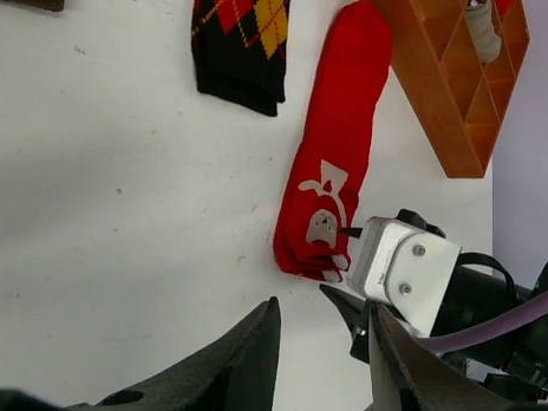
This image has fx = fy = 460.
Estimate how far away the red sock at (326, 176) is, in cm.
39.9
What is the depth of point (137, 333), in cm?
28.5
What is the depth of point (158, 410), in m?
0.06
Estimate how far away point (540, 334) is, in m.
0.22
